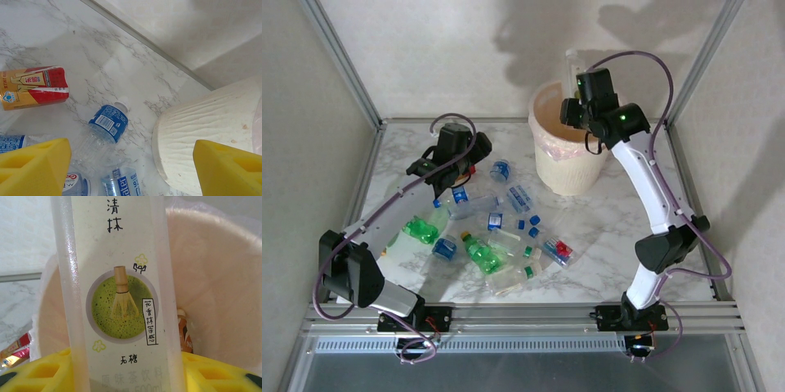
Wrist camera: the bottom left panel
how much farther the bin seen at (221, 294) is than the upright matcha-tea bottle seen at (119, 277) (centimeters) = 19.5
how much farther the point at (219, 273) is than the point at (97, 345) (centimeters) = 18.0
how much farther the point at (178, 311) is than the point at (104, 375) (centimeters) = 35.9
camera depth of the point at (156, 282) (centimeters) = 7.0
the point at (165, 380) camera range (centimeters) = 6.9
